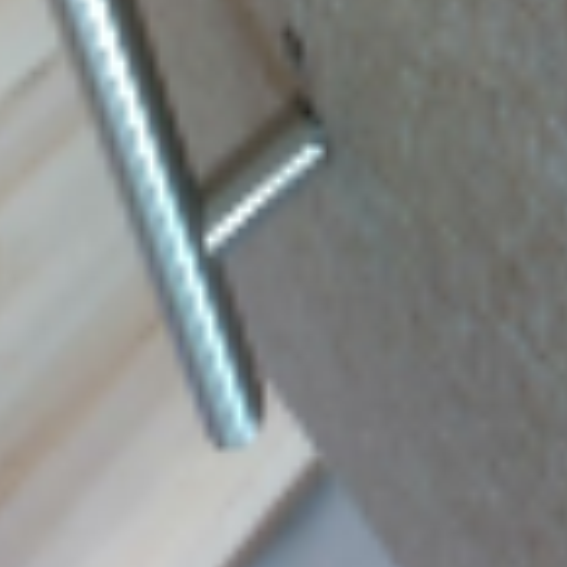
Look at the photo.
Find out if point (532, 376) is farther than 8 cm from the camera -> yes
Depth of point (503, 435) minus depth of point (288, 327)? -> -9.9 cm
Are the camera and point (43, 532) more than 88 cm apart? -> no
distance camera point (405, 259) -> 19.7 cm
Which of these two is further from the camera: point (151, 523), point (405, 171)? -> point (151, 523)
